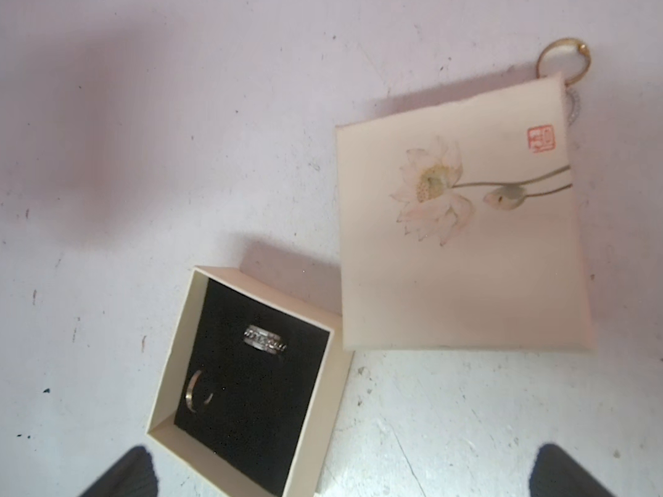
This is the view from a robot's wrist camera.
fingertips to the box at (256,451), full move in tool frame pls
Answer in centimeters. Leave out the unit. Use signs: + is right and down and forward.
-4.5, 9.4, 7.6
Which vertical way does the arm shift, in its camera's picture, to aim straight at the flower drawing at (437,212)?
up
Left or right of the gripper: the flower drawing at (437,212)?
right
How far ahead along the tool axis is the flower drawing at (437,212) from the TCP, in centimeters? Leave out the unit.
8.5
